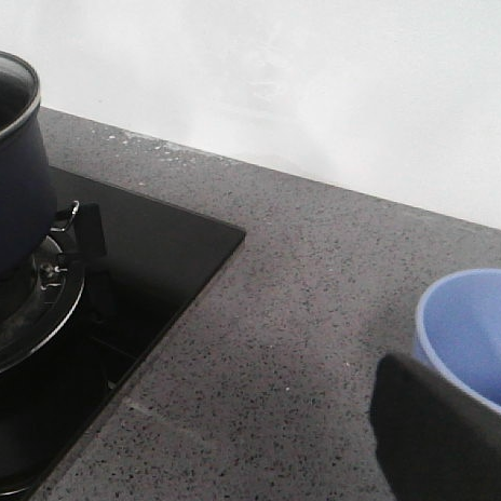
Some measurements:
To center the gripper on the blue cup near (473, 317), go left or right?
right
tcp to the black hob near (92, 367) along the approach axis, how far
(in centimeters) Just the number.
19.0
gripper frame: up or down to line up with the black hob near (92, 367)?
down
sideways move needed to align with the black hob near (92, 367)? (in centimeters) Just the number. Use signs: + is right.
-6.2
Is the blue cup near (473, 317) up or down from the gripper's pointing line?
down
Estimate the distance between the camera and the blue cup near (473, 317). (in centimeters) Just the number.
25.4
